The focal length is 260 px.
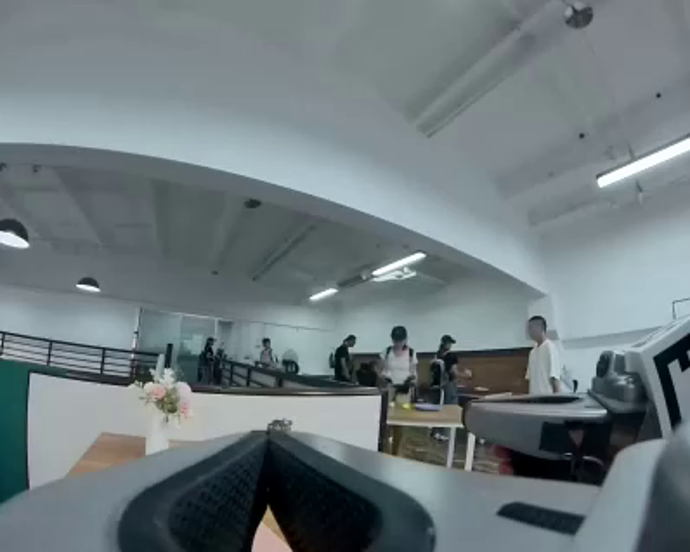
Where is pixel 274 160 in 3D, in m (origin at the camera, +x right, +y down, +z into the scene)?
(-0.405, -0.732, 1.543)

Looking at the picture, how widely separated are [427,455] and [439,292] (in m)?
3.217

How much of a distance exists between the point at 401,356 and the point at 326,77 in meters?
2.893

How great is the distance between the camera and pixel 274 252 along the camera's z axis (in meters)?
5.375

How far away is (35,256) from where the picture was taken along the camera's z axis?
314.6 cm

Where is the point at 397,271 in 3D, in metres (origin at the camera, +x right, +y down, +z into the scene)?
(1.004, -0.086, 5.145)

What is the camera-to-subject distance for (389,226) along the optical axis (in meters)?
2.018

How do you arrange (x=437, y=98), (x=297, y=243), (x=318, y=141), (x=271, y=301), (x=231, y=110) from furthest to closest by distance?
(x=271, y=301) → (x=297, y=243) → (x=437, y=98) → (x=318, y=141) → (x=231, y=110)

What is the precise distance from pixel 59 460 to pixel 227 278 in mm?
5651

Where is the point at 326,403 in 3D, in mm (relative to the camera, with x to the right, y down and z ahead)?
(-68, 651, 1260)

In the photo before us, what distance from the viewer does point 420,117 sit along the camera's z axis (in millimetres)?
2644

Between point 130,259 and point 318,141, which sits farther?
point 130,259

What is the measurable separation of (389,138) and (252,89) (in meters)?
1.278

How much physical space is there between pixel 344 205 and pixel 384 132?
1.123 metres

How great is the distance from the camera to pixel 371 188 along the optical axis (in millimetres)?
1980

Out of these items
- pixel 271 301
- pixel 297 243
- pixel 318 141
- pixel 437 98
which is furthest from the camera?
pixel 271 301

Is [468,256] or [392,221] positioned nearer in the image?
[392,221]

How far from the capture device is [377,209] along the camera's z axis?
6.335ft

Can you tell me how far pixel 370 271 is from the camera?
530.5cm

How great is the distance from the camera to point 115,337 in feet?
13.373

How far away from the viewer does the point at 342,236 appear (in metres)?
4.891

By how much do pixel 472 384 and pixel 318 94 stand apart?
4.921 m

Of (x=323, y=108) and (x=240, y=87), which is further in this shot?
(x=323, y=108)
